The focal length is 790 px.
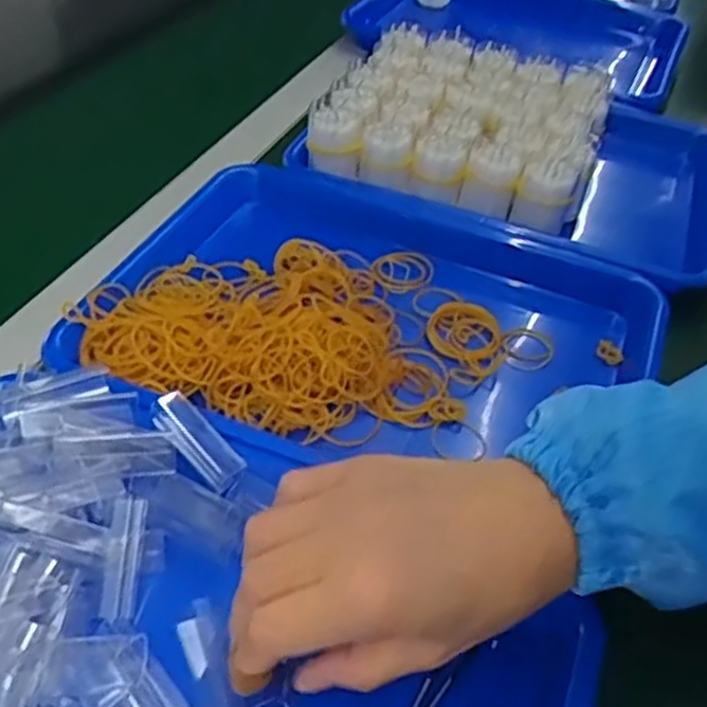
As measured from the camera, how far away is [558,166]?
1.823 feet

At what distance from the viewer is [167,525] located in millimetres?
379

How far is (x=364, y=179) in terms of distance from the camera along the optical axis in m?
0.600

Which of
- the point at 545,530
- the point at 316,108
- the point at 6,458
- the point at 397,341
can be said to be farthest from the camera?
the point at 316,108

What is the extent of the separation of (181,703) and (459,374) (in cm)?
24.7

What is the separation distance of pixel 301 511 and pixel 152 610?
0.336 ft

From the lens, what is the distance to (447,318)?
519mm

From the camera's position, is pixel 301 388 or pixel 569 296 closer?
pixel 301 388

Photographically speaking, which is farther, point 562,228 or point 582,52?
point 582,52

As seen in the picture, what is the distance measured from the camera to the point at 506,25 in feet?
3.124

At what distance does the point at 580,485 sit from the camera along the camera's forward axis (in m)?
0.294

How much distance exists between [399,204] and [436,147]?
0.159ft

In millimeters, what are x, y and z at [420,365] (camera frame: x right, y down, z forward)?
(41, 7, 486)

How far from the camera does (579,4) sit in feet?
3.069

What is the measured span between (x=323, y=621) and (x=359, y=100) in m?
0.429

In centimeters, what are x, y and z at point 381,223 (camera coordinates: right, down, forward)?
(2.1, -9.5, 58.2)

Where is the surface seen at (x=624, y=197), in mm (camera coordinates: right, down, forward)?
(232, -133, 679)

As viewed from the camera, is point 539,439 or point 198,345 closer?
point 539,439

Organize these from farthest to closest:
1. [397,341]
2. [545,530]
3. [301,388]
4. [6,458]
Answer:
[397,341], [301,388], [6,458], [545,530]

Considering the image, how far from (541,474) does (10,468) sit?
24.1cm

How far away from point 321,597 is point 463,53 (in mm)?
537

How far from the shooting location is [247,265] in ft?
1.763

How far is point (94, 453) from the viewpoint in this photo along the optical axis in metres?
0.381
